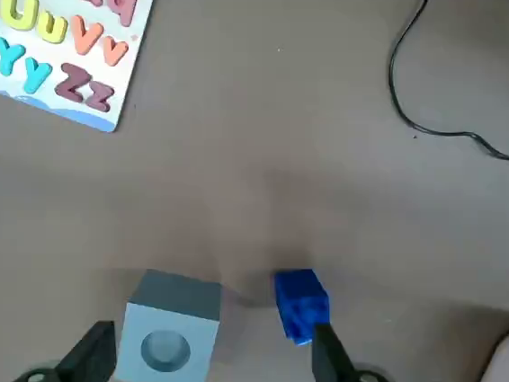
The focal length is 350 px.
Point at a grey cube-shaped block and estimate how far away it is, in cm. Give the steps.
Position in the image: (174, 309)
Edge pixels: (124, 322), (214, 340)
Size in the image = √((214 − 124)² + (340 − 322)²) = 92 px
Actual size ≈ 8.8 cm
Depth = focal length × actual size / size in the image = 350 × 8.8 / 92 = 33.5 cm
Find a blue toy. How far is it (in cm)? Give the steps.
Position in the image: (301, 296)
Edge pixels: (279, 311), (327, 299)
Size in the image = √((327 − 279)² + (311 − 299)²) = 49 px
Actual size ≈ 5.1 cm
Depth = focal length × actual size / size in the image = 350 × 5.1 / 49 = 36.4 cm
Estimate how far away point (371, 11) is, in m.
0.339
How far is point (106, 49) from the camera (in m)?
0.336
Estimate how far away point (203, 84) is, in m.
0.352
